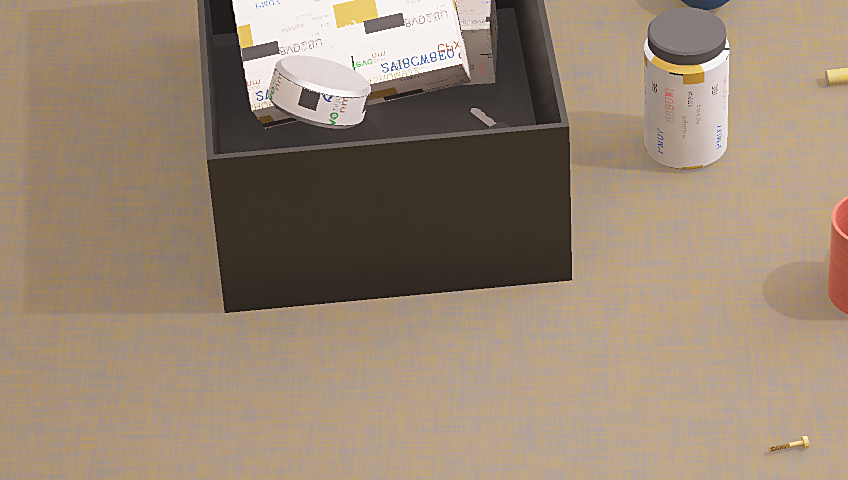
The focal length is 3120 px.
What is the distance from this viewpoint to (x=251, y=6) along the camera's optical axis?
2.76 m

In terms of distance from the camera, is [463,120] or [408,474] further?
[463,120]

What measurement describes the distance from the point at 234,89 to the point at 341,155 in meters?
0.36

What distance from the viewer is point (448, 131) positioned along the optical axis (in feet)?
9.34

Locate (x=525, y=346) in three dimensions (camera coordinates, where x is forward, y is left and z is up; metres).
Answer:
(2.629, -0.085, -0.090)

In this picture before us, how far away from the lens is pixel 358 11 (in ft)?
8.99

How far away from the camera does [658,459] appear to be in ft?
8.27

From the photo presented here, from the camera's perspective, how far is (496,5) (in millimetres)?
2982

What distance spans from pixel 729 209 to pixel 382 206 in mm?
332

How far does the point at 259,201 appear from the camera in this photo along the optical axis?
2.60m

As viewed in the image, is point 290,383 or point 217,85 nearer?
point 290,383

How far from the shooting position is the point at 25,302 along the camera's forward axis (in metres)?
2.70

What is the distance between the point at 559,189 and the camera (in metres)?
2.62

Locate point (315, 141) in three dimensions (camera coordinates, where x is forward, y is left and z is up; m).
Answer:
(2.845, 0.099, 0.090)

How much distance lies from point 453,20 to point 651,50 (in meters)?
0.17

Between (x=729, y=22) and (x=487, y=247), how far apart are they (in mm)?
437

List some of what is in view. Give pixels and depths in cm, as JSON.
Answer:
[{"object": "can", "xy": [319, 91], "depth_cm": 263.9}]

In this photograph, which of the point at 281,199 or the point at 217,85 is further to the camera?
the point at 217,85
